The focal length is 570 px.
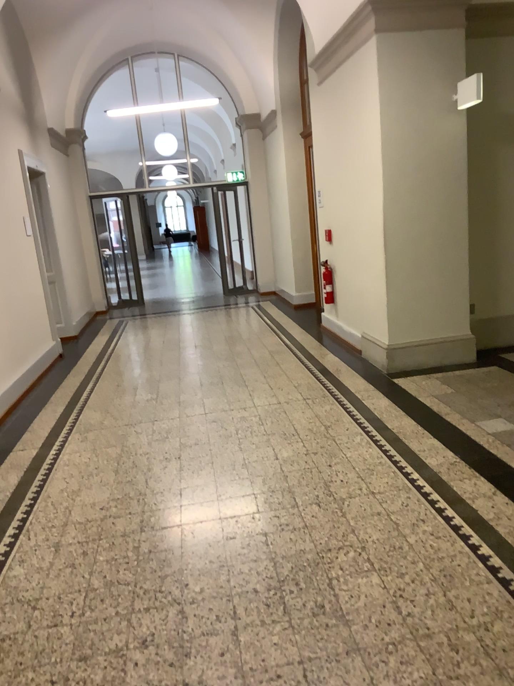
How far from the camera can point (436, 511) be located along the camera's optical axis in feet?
8.96

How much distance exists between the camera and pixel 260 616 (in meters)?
2.15

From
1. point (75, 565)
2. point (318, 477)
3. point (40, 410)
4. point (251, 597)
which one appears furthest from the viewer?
point (40, 410)

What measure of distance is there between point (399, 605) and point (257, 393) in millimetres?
2732

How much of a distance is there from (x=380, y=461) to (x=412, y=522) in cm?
69

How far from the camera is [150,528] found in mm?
2846

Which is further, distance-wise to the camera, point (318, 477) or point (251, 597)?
point (318, 477)

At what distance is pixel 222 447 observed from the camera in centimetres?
376

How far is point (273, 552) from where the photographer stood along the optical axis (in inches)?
101

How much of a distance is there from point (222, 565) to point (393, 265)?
3171 mm

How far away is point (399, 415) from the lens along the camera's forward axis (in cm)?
403

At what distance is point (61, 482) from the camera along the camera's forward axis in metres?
3.46

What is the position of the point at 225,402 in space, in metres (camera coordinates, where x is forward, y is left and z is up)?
(4.64, 0.27, -0.50)

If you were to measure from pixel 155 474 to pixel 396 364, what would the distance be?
2.42 metres

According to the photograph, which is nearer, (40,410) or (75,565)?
(75,565)

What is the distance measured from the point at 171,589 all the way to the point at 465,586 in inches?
46.4

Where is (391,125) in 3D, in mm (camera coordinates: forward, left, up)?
(4758, -1114, 1802)

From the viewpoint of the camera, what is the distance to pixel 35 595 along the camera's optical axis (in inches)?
94.7

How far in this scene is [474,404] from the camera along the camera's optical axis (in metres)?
4.12

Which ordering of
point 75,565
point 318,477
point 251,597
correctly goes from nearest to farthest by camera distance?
point 251,597 → point 75,565 → point 318,477

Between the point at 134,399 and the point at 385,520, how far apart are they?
2.82 meters

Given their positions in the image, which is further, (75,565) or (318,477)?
(318,477)

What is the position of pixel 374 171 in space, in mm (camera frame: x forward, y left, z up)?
(4816, -992, 1438)
